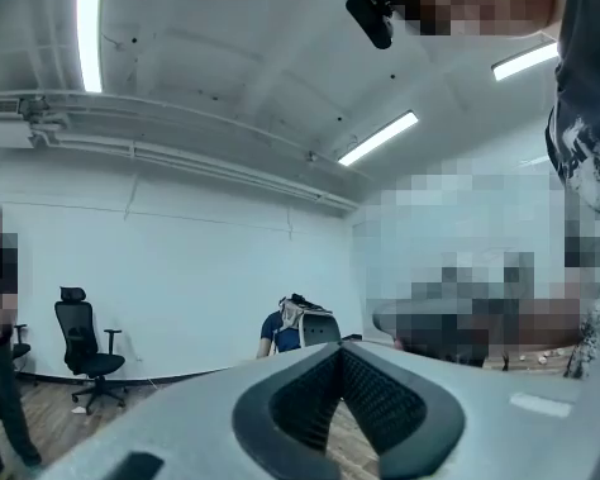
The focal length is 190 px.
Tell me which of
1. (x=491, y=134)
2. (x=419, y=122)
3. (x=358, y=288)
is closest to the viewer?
(x=491, y=134)

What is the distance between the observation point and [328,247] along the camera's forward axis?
3.969 metres

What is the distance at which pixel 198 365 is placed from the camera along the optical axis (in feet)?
7.485

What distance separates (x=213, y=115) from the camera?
82.13 inches

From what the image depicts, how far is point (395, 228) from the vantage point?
3.320m

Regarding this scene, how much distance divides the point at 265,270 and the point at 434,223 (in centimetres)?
298.1

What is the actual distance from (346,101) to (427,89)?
1336 mm

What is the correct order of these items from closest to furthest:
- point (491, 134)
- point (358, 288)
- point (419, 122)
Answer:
1. point (491, 134)
2. point (419, 122)
3. point (358, 288)

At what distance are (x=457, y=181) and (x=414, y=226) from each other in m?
1.067

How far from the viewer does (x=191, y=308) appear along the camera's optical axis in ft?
8.208

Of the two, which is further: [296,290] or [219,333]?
[296,290]

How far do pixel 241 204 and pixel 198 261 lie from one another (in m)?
1.195

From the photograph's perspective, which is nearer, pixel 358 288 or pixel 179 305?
pixel 179 305

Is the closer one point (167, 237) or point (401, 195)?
point (167, 237)

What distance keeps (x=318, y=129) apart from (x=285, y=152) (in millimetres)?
750

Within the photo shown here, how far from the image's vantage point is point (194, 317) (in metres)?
2.480

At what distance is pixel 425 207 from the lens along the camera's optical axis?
2.850 metres

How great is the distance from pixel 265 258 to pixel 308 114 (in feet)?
8.565

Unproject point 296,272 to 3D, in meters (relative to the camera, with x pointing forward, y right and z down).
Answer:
(3.457, -0.065, 0.601)

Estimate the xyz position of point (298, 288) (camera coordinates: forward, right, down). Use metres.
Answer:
(3.383, -0.046, 0.868)

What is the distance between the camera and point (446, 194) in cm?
256.5

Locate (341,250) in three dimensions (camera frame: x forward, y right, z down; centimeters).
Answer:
(411.1, 90.1, 22.0)

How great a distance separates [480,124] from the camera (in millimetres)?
2062
